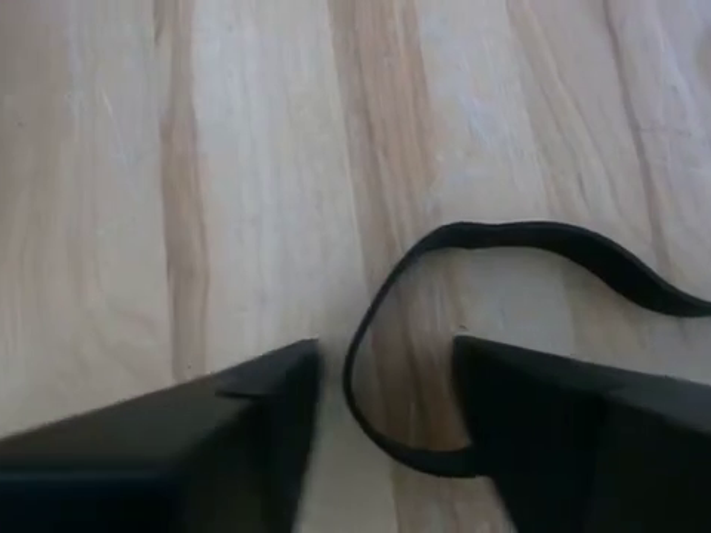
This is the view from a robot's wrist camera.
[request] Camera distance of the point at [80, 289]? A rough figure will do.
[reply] 0.11 m
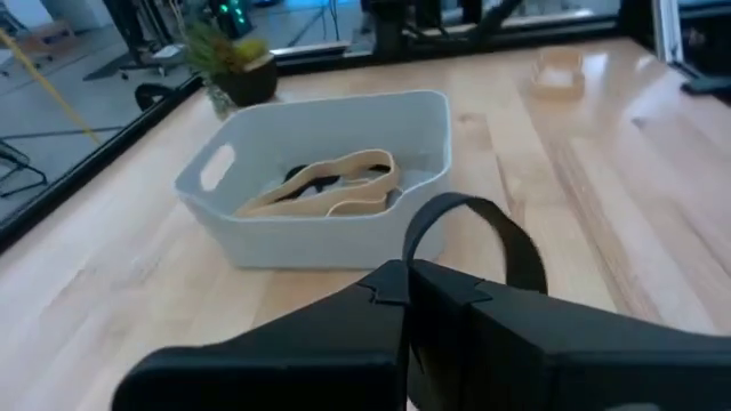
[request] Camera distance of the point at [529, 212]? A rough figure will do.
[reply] 0.30 m
